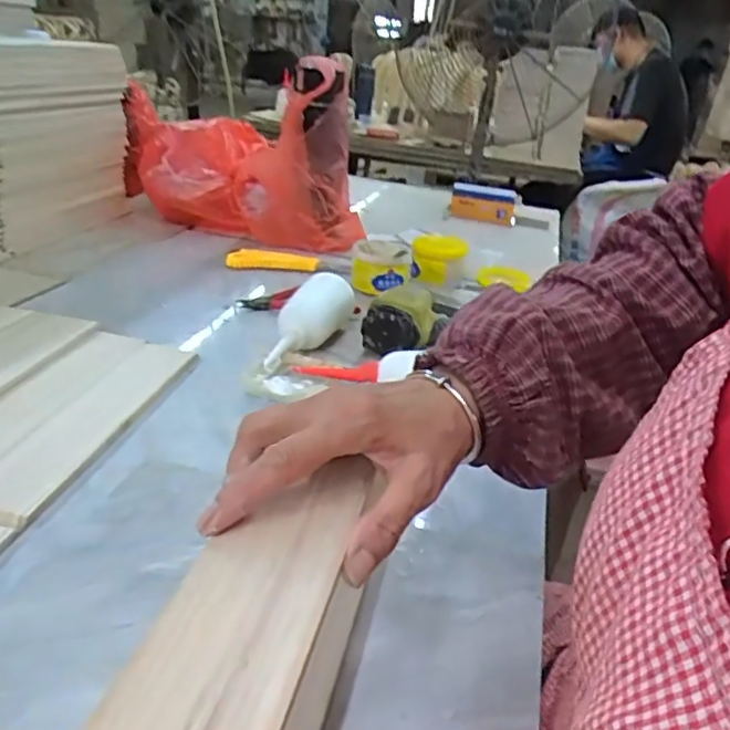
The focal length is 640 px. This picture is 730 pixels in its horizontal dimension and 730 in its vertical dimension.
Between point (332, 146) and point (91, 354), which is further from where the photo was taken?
point (332, 146)

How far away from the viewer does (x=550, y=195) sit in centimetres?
220.4

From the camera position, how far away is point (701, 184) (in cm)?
37.8

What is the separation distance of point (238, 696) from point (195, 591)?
4.9 cm

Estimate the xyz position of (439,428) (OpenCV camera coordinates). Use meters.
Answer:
(0.036, 0.031, 0.312)

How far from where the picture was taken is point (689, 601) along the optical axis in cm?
16.0

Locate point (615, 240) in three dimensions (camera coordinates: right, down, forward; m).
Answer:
(0.149, -0.074, 0.383)

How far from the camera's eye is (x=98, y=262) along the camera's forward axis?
2.977 feet

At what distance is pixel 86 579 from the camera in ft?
1.25

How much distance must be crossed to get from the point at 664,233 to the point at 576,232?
199.3cm

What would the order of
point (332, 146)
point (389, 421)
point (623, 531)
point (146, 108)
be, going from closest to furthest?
point (623, 531) < point (389, 421) < point (332, 146) < point (146, 108)

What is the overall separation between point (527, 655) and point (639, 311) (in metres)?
0.20

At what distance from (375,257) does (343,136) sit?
289 millimetres

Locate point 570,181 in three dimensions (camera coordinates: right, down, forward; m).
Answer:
(0.702, -0.626, 2.198)

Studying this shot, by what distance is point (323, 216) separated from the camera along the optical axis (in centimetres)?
101.0

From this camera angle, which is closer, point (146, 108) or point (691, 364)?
point (691, 364)

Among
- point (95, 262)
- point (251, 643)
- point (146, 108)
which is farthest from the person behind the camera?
point (146, 108)

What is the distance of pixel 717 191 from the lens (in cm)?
34.4

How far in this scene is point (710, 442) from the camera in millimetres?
191

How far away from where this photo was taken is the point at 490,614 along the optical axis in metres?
0.39

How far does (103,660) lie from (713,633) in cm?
29.9

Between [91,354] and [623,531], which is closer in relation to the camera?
[623,531]

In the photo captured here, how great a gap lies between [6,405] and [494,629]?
425mm
